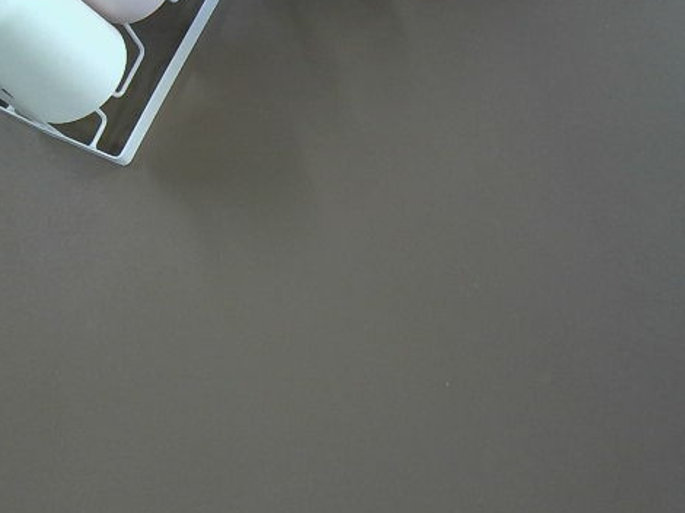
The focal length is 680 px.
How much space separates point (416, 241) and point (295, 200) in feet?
0.285

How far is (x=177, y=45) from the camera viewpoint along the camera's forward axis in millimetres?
500

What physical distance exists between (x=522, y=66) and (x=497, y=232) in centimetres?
11.8

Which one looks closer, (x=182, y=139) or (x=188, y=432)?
(x=188, y=432)

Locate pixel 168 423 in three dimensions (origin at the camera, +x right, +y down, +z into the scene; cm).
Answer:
(-11.2, 10.7, 43.6)

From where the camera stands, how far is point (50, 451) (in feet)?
1.457

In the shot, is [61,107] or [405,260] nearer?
[61,107]

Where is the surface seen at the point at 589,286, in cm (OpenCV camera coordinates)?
(15.1, 1.8, 41.7)

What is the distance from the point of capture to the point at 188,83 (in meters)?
0.494

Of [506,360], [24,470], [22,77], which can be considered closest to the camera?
[22,77]

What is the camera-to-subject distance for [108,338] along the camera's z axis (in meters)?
0.456

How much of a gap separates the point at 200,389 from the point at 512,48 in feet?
1.015

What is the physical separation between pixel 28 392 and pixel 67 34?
0.779ft

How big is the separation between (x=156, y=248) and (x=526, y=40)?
0.291 meters

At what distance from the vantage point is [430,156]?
452 millimetres

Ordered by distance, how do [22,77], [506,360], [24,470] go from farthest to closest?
[24,470] → [506,360] → [22,77]

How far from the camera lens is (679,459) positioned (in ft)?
1.268

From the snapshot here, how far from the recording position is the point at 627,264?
416mm

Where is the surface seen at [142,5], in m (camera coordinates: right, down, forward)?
(-0.123, -0.155, 0.415)

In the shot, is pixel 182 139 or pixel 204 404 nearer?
pixel 204 404

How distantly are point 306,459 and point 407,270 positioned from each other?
13.3cm

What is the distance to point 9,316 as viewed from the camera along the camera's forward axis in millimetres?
471

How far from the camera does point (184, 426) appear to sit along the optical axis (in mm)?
434
